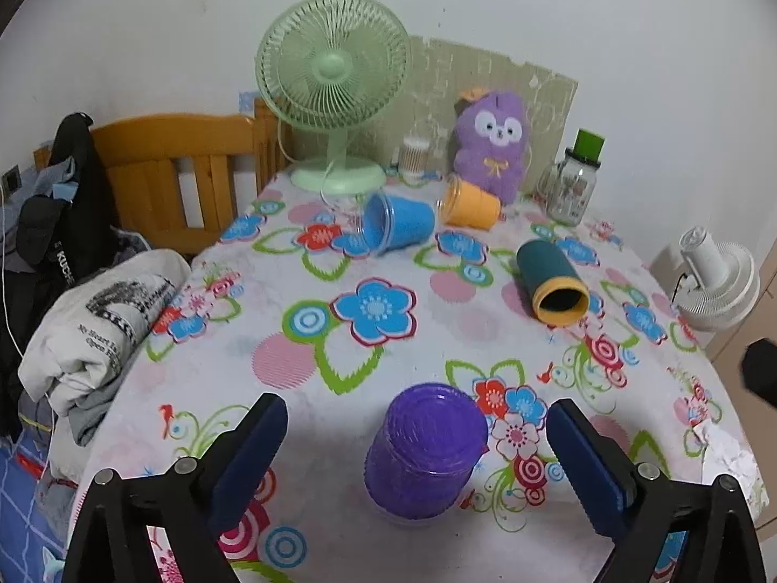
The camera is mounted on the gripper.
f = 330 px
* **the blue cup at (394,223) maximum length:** 0.091 m
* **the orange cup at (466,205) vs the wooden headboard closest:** the orange cup
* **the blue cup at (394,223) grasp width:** 0.063 m
